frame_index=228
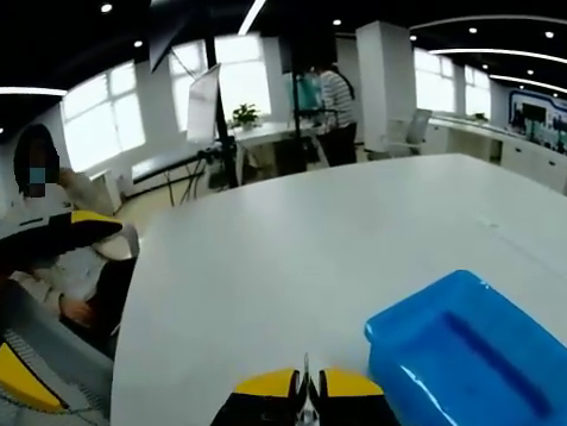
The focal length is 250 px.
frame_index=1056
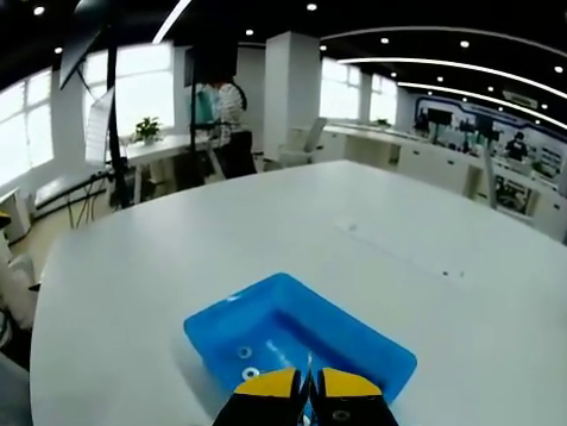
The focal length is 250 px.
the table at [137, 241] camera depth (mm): 437
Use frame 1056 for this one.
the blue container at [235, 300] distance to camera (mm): 229
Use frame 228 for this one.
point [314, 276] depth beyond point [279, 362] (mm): 103
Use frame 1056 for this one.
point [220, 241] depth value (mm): 436
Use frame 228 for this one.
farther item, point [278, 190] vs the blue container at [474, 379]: point [278, 190]
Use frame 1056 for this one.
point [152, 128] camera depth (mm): 2692
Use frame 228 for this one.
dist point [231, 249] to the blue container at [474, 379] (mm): 354
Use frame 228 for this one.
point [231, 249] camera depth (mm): 379
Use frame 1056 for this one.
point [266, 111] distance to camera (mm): 4197
